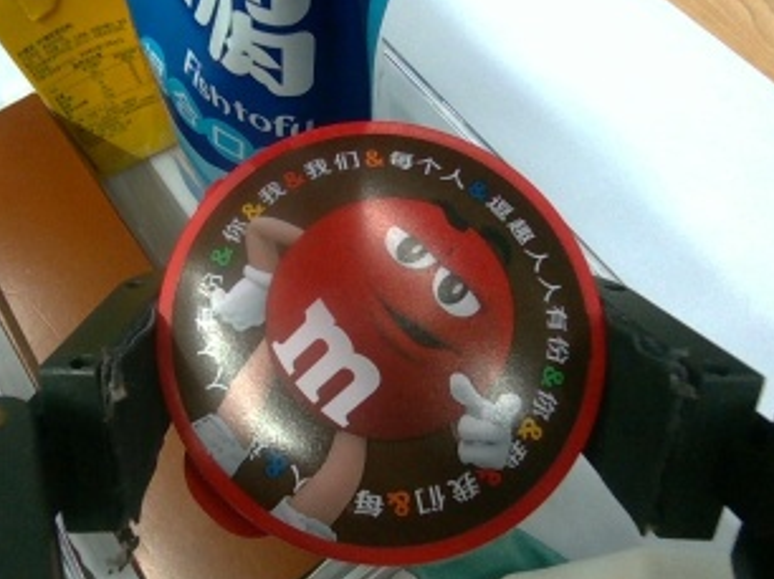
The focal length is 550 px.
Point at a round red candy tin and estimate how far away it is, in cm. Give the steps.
Location: (383, 345)
Edges: (163, 342), (603, 342)
Apparent size = 603 - 163 = 440 px
True size ≈ 6.4 cm
Depth = focal length · true size / apparent size = 550 · 6.4 / 440 = 8.0 cm
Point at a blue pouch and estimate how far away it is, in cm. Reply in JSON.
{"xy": [264, 54], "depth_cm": 9.9}
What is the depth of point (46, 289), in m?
0.169
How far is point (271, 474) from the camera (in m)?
0.076
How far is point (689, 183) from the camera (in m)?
0.243
